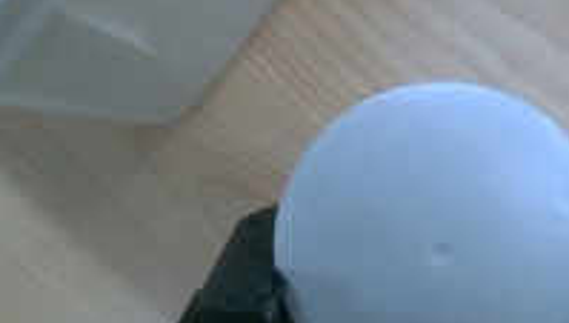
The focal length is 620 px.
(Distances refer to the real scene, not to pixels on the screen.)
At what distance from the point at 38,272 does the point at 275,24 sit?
12.5 cm

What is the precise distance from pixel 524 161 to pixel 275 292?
0.04 metres

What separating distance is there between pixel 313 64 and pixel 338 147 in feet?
0.46

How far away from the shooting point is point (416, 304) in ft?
0.26

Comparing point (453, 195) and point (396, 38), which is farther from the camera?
point (396, 38)

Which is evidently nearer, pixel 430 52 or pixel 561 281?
pixel 561 281

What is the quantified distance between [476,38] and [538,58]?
0.072 feet

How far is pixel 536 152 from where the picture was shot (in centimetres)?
7.6

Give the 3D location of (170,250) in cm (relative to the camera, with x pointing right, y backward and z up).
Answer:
(-4.0, -22.8, -3.2)

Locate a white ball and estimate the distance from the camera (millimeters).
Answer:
(441, 247), 77 millimeters

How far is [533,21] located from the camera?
201 millimetres

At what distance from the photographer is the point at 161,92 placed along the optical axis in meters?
0.19

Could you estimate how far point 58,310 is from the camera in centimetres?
23.7

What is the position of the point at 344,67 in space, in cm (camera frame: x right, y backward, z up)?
(2.1, -21.5, 3.2)

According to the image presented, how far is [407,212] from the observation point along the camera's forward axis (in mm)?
79

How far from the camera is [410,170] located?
0.259 feet

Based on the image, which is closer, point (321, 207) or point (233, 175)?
point (321, 207)

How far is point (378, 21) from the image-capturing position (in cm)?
21.3
